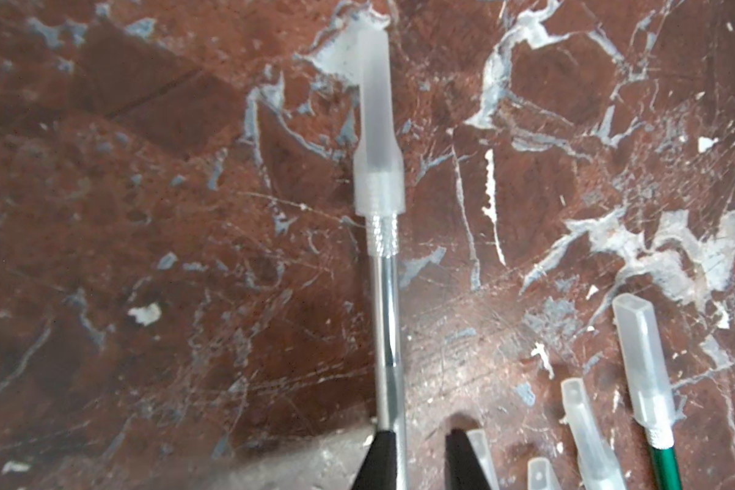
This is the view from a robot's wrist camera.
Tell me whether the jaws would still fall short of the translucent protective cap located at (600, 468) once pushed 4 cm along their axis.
No
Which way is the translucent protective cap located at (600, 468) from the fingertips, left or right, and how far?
0.05 m to the right
